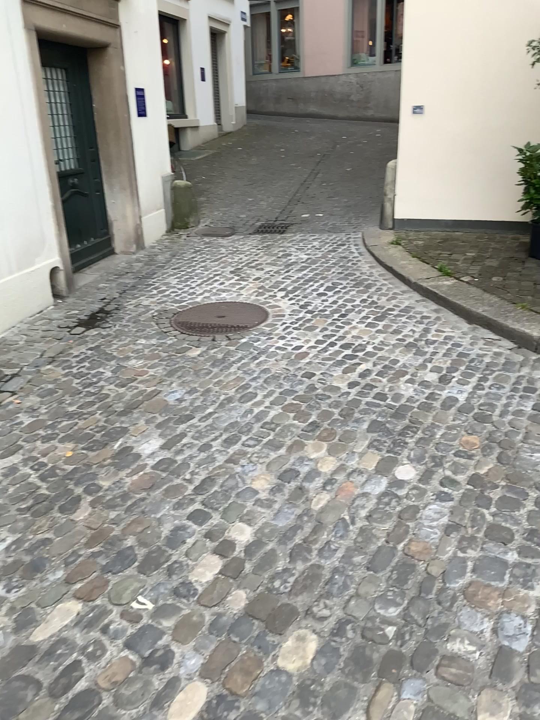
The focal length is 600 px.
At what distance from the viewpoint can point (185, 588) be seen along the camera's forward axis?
195 cm

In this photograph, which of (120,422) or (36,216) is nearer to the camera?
(120,422)

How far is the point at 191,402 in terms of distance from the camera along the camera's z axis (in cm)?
315

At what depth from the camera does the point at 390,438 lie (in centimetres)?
274

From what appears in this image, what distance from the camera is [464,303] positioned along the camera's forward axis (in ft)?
14.1

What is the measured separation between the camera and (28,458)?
2.72m

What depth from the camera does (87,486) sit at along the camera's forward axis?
2.50 metres

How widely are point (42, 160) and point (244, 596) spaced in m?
3.81

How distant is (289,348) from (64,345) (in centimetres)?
151

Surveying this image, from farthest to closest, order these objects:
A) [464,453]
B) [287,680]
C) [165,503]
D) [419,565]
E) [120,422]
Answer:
[120,422] > [464,453] > [165,503] > [419,565] > [287,680]

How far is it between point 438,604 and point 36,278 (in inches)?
144

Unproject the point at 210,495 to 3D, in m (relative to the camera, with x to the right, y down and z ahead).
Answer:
(-0.23, 0.57, 2.40)

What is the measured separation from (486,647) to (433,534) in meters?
0.48

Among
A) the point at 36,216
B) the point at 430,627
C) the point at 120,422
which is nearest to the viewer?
the point at 430,627

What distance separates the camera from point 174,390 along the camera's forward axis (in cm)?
328

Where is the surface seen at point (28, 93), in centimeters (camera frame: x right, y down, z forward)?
(-172, -185, 427)

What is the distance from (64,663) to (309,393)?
1.80m

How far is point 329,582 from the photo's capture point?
6.40 ft

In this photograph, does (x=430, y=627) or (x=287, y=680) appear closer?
(x=287, y=680)

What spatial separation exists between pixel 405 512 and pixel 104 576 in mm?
1105

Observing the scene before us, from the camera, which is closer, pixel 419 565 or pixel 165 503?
pixel 419 565

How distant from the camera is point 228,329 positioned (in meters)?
4.11

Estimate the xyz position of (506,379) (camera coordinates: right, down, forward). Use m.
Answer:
(1.30, 0.15, 3.27)
